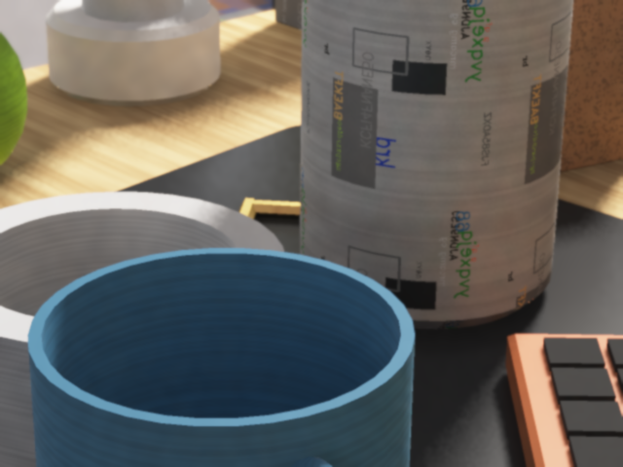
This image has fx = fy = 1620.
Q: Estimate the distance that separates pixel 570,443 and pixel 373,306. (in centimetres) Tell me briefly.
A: ~8.4cm
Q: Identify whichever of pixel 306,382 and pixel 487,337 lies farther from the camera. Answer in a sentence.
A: Pixel 487,337 is further away.
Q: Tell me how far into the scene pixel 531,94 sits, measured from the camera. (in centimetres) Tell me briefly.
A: Estimated at 49.5cm.
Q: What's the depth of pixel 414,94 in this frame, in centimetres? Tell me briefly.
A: Around 48.6cm.
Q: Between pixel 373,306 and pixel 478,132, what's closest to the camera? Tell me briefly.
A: Pixel 373,306, I think.
